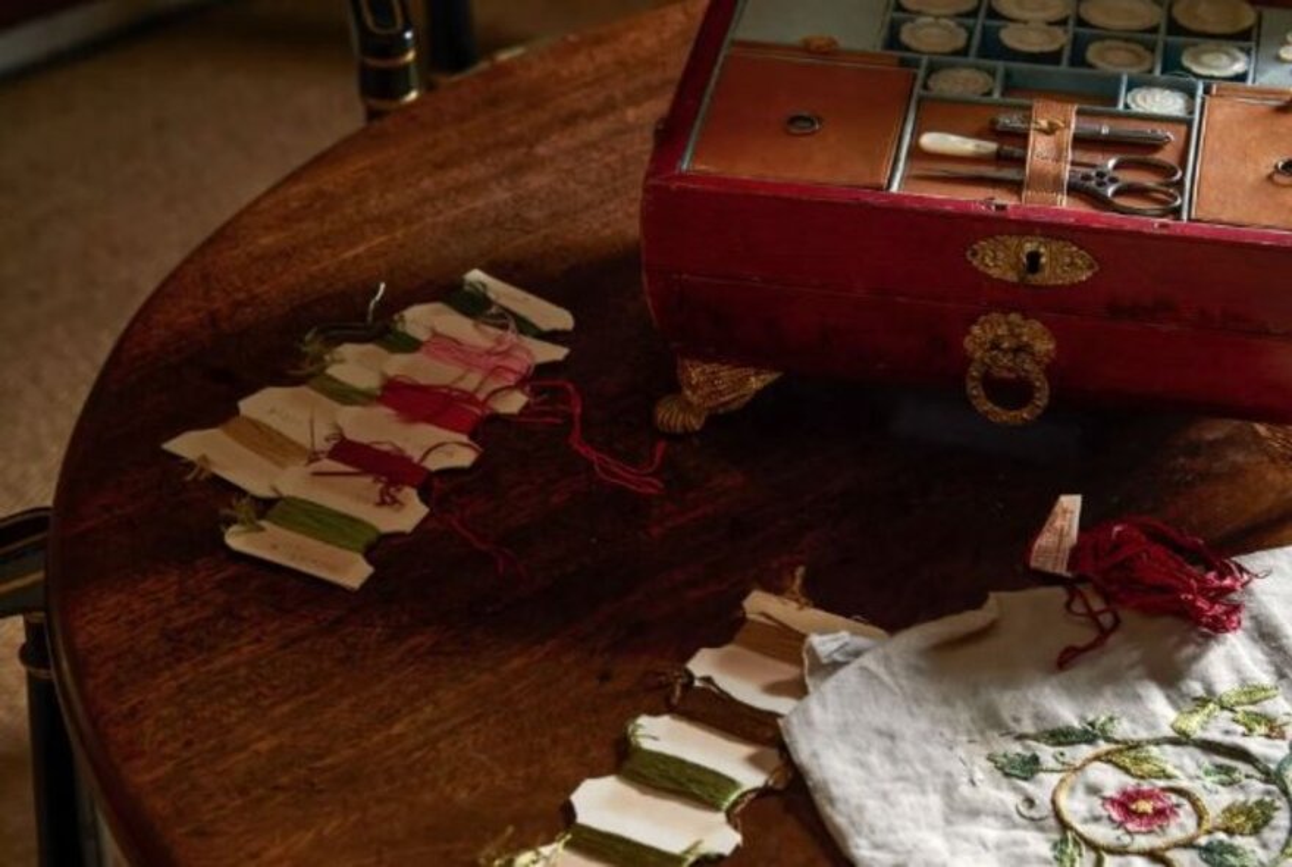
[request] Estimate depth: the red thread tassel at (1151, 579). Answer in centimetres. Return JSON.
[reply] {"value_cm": 101.5}
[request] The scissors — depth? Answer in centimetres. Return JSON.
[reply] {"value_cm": 105.9}
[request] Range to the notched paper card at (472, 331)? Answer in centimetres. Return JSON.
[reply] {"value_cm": 113.9}
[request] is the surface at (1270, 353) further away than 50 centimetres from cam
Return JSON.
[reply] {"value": true}
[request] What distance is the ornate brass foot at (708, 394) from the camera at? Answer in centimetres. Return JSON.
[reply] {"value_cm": 109.5}
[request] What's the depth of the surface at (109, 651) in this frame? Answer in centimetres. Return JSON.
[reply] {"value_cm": 100.2}
